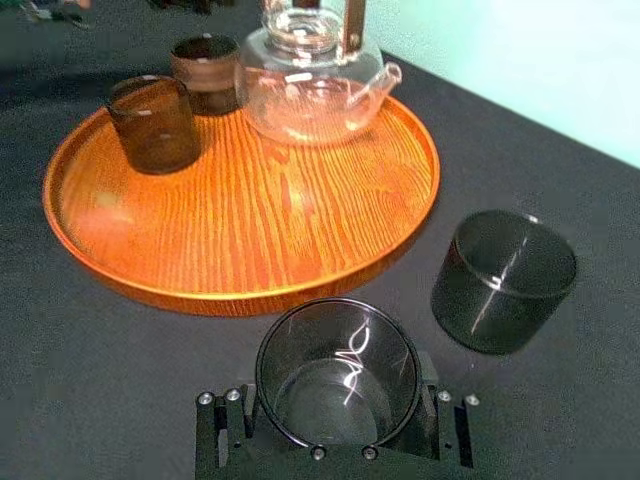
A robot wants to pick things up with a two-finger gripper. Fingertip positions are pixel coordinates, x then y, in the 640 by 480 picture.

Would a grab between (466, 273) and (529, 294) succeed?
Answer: No

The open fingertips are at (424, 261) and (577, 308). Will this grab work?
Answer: Yes

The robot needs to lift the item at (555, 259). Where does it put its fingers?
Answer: [[430, 249], [574, 319]]

